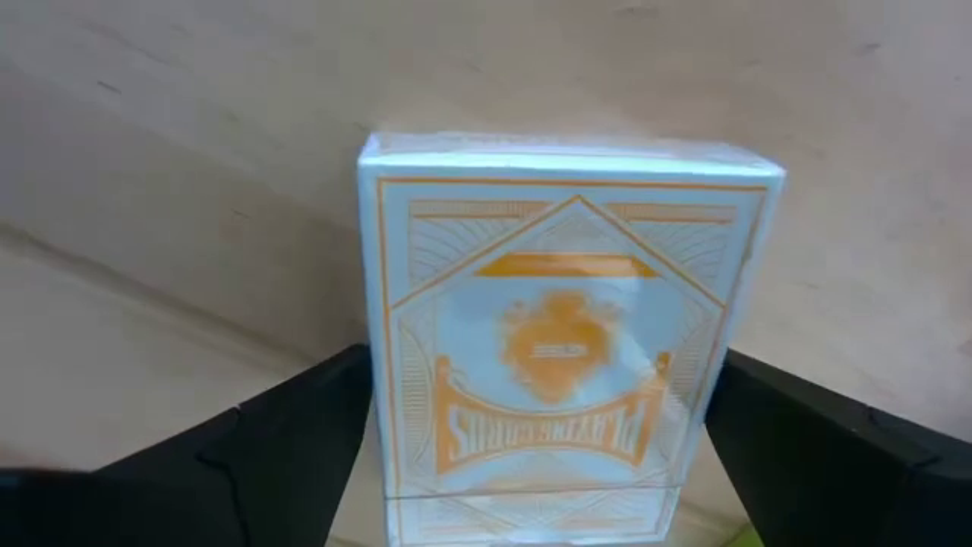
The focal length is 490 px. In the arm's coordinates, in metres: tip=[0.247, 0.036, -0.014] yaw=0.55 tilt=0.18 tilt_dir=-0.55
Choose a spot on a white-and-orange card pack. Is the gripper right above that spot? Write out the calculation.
White-and-orange card pack: at (562, 249)
Spot straight below the gripper: (535, 364)
Offset right in the image ≈ 0.001 m
Offset up in the image ≈ 0.036 m
Image right, in the arm's axes = (cos(yaw), sin(yaw)) = (cos(0.55), sin(0.55)) = (0.853, 0.523)
Image up, in the arm's axes = (-sin(yaw), cos(yaw)) = (-0.523, 0.853)
Move = offset right * image right + offset up * image up = 0.001 * (0.853, 0.523) + 0.036 * (-0.523, 0.853) = (-0.018, 0.031) m
Target = tip + move = (0.247, 0.036) + (-0.018, 0.031) = (0.229, 0.067) m
Length of the move = sqrt((-0.018)^2 + 0.031^2) = 0.036 m
Lined up (within 0.02 m)? 0.036 >= 0.02, so no
